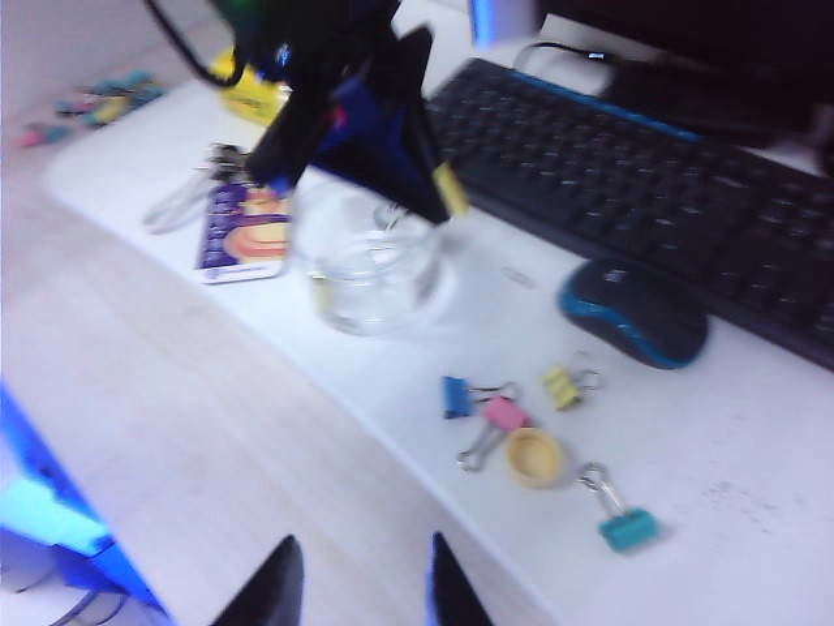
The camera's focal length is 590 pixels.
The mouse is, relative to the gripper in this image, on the right.
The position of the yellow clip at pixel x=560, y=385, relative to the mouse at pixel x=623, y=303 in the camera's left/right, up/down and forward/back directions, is 1.6 in to the left, 2.0 in down and 0.2 in back.
